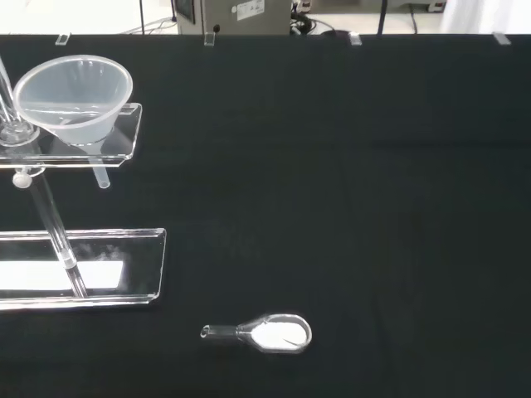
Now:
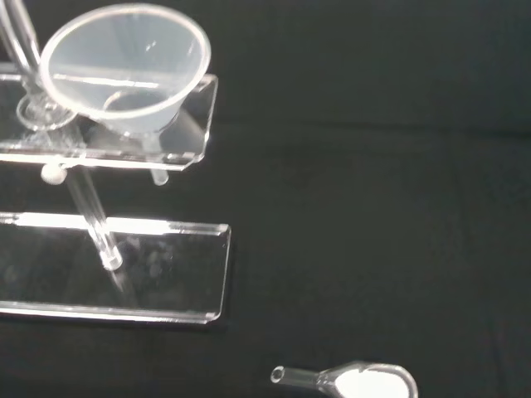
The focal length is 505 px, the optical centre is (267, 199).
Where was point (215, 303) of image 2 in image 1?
[154, 286]
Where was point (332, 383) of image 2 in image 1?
[247, 332]
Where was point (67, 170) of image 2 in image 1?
[32, 179]
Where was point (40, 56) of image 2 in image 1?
[12, 94]
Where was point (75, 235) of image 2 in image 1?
[38, 245]
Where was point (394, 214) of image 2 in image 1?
[297, 211]
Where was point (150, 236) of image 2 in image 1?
[99, 241]
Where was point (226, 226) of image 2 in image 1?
[162, 229]
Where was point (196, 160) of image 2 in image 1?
[127, 158]
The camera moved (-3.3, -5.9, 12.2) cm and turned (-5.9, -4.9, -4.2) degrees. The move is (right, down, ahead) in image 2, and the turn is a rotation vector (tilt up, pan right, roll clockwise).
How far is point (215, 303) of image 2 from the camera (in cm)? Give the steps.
Same point in image 1: (154, 286)
Lens distortion: small
Without the rotation = (154, 286) rotated by (5.9, 4.9, 4.2) degrees = (196, 226)
Shift in y = 226 - 303 = -77 px
Pixels from centre = 226 - 199 = 27 px
Depth = (focal length × move down - pixels from centre × move ahead) / shift = (505 × (-5.9) - 27 × 12.2) / (-77) = (-2979.5 - 329.4) / (-77) = -3308.9 / (-77) = 43.0 cm
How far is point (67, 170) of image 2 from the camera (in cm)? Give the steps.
Same point in image 1: (32, 179)
Lens distortion: small
Without the rotation = (32, 179) rotated by (5.9, 4.9, 4.2) degrees = (84, 113)
Shift in y = 113 - 170 = -57 px
Pixels from centre = 113 - 199 = -86 px
Depth = (focal length × move down - pixels from centre × move ahead) / shift = (505 × (-5.9) - (-86) × 12.2) / (-57) = (-2979.5 - (-1049.2)) / (-57) = -1930.3 / (-57) = 33.9 cm
